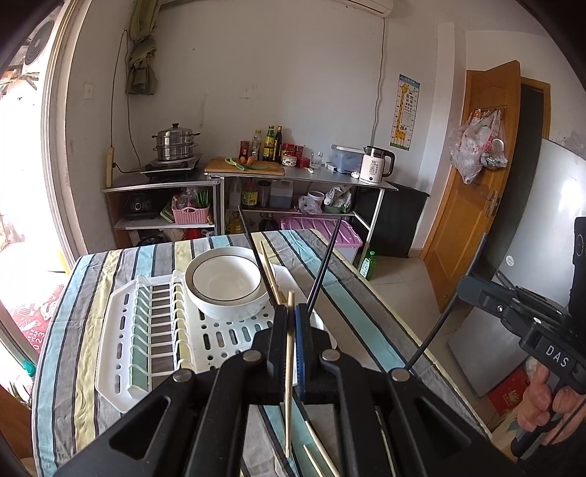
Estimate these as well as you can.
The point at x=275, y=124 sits 5 feet from the camera.
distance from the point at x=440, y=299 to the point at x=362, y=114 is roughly 5 feet
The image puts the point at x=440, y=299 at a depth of 5 feet.
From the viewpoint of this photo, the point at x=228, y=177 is 4 feet away.
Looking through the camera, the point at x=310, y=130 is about 5 feet away.
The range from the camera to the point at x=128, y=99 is 3 feet.
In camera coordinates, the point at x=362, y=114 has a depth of 5 feet.
